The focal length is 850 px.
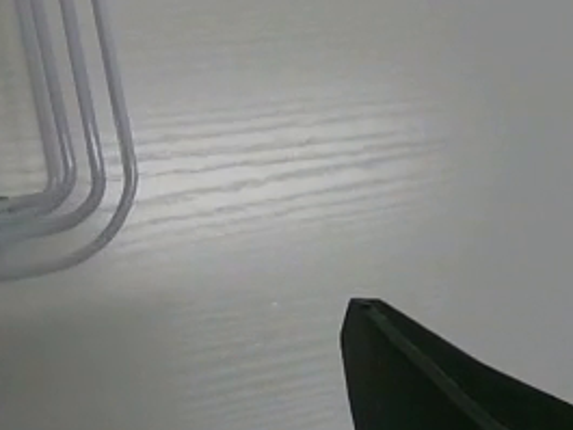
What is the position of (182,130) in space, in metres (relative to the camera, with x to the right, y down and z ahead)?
(-0.037, -0.030, 0.296)

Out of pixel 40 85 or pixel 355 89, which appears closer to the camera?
pixel 40 85

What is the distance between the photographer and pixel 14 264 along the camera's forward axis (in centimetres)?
28.0

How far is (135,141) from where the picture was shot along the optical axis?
0.292 m

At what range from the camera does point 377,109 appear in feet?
1.032

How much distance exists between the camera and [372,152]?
31.4cm

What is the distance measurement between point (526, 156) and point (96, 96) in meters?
0.160

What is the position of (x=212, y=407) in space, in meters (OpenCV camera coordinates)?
(-0.026, 0.067, 0.297)

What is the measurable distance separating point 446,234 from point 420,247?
0.011 m

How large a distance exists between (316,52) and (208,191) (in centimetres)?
6.4

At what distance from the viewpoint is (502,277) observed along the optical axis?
0.326m

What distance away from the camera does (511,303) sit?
326 millimetres

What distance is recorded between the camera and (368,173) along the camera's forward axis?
1.027ft

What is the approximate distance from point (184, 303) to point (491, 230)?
11.6 centimetres

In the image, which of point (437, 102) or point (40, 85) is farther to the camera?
point (437, 102)

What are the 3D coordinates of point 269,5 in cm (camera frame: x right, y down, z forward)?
(-0.7, -7.5, 30.5)

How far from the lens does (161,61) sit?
0.966 feet

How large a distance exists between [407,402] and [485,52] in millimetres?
236

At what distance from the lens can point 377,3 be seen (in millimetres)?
315

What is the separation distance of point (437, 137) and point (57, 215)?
140 millimetres
